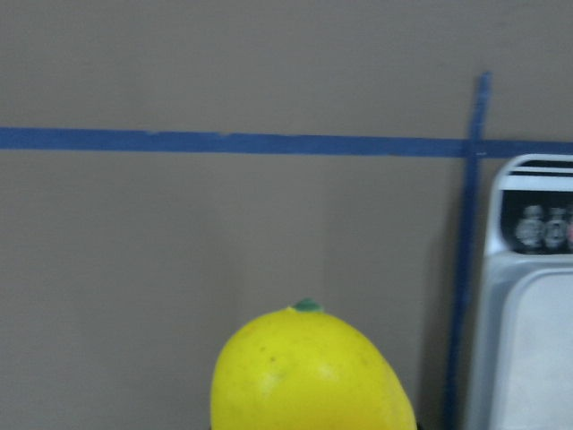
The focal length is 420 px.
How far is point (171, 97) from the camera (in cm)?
21.2
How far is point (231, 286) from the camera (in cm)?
23.1
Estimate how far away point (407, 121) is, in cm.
23.1
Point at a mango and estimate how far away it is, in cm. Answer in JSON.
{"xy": [309, 375], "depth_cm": 11.7}
